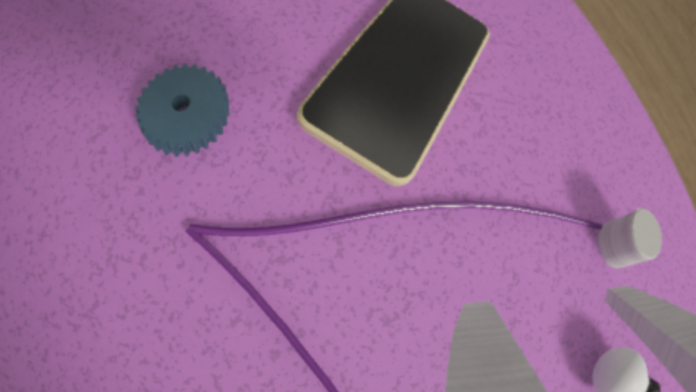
Q: dist the bulb at (x=624, y=378) to the spot at pixel (x=315, y=356)? A rough figure will do. Spell it out.
A: One hundred sixty-eight millimetres.
Q: please estimate depth for the phone at (x=395, y=84)
A rough figure will do. Spell it out.
A: Two hundred twenty-four millimetres.
Q: Would you say the cylinder at (x=630, y=238) is behind the spot at pixel (x=25, y=333), depth-wise, from the camera's view?
A: Yes.
Q: Calculate the distance from the cylinder at (x=630, y=238) to the gear at (x=185, y=123). A rough figure will do. Spell it out.
A: Two hundred fifty-seven millimetres.
